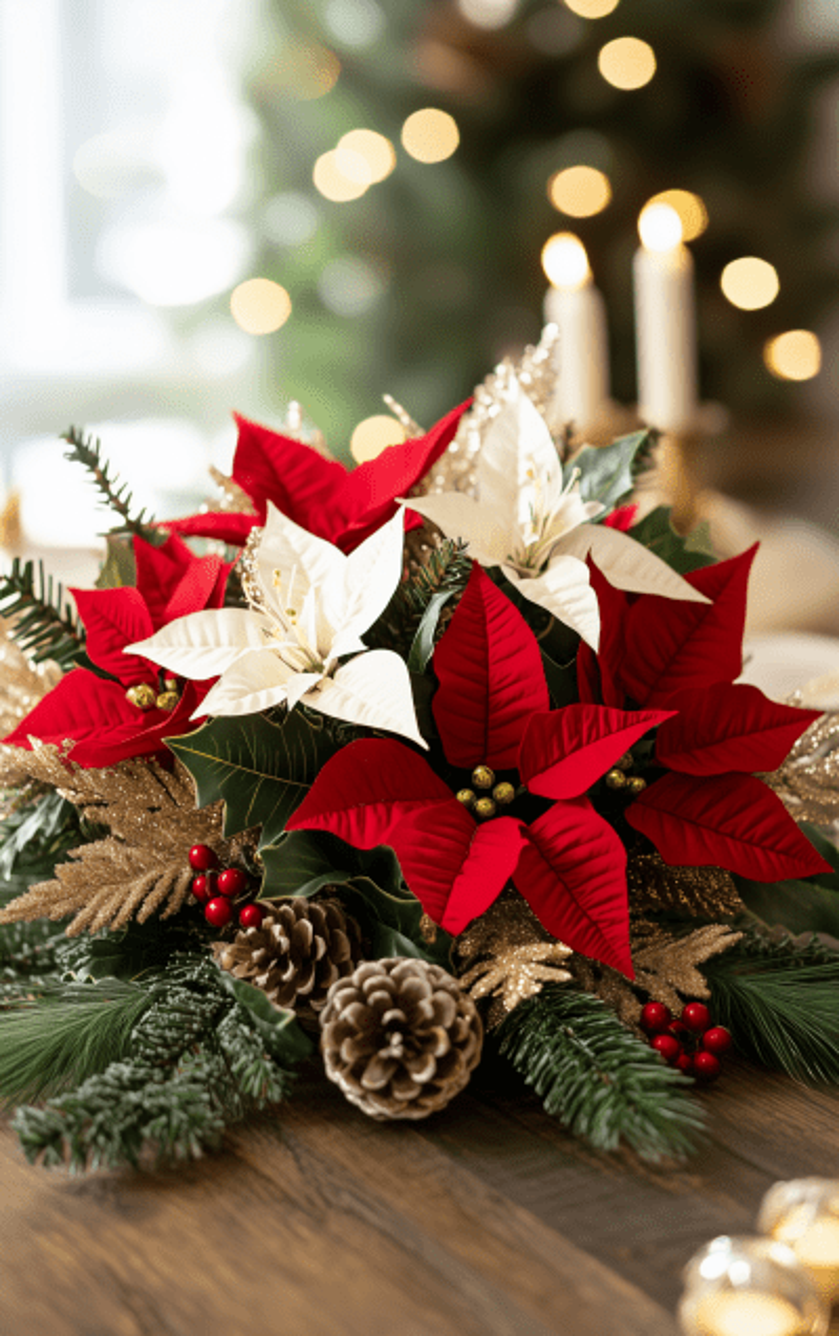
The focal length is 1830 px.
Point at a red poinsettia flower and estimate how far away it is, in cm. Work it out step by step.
Pixel: (498, 743)
Opposite edges: (435, 655), (624, 970)
Size in the image = √((624 − 435)² + (970 − 655)²) = 367 px
Physical size ≈ 16.3 cm
Distance from the camera = focal length × physical size / size in the image = 1830 × 16.3 / 367 = 81.3 cm
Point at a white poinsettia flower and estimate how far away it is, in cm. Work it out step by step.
Pixel: (544, 525)
Opposite edges: (479, 462), (705, 600)
Size in the image = √((705 − 479)² + (600 − 462)²) = 265 px
Physical size ≈ 12.9 cm
Distance from the camera = focal length × physical size / size in the image = 1830 × 12.9 / 265 = 89.1 cm
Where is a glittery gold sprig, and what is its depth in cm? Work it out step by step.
Pixel: (510, 957)
Opposite edges: (500, 1022), (517, 892)
Size in the image = √((517 − 500)² + (1022 − 892)²) = 131 px
Physical size ≈ 5.8 cm
Distance from the camera = focal length × physical size / size in the image = 1830 × 5.8 / 131 = 81.0 cm
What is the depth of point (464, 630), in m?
0.823
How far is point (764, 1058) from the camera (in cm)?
84.8
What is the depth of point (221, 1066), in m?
0.801
